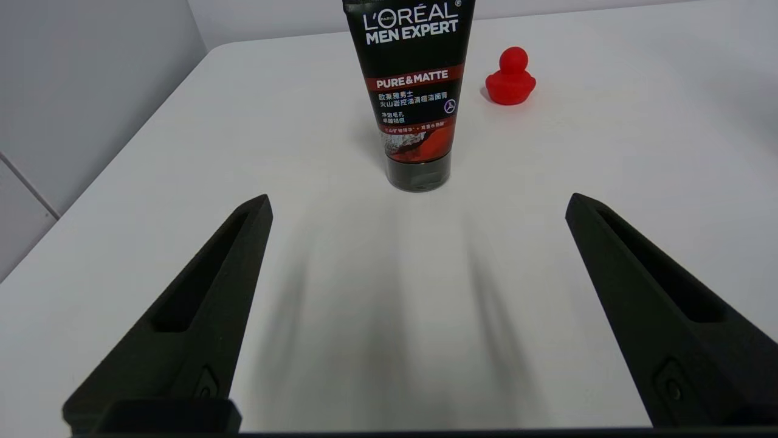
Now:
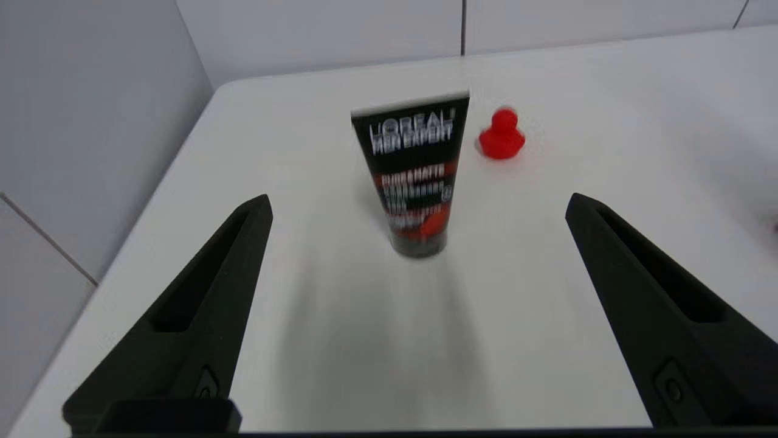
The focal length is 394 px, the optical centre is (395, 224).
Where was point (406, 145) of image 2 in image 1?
[405, 36]
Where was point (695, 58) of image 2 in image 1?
[713, 20]
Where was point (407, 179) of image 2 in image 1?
[406, 84]
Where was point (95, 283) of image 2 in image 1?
[56, 217]
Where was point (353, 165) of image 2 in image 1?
[349, 111]
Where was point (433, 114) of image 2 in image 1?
[435, 7]
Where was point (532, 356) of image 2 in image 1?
[548, 284]
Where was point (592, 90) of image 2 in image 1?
[605, 48]
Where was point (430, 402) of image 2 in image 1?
[427, 329]
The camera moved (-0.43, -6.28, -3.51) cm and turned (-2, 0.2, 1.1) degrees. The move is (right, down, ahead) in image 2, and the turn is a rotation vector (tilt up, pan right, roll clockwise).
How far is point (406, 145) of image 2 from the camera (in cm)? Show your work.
In image 1: (405, 36)
Lens distortion: small
Corrected for the turn = (405, 36) rotated by (2, -0.2, -1.1) degrees = (400, 19)
Shift in y = 19 − 145 = -126 px
Pixels from centre = 19 − 224 = -205 px
Depth = (focal length × move down − pixels from centre × move ahead) / shift = (394 × (-6.28) − (-205) × (-3.51)) / (-126) = (-2474.32 − 719.55) / (-126) = -3193.87 / (-126) = 25.3 cm
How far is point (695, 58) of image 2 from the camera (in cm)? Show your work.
In image 1: (713, 20)
Lens distortion: small
Corrected for the turn = (713, 20) rotated by (2, -0.2, -1.1) degrees = (713, -3)
Shift in y = -3 − 58 = -61 px
Pixels from centre = -3 − 224 = -227 px
Depth = (focal length × move down − pixels from centre × move ahead) / shift = (394 × (-6.28) − (-227) × (-3.51)) / (-61) = (-2474.32 − 796.77) / (-61) = -3271.09 / (-61) = 53.6 cm
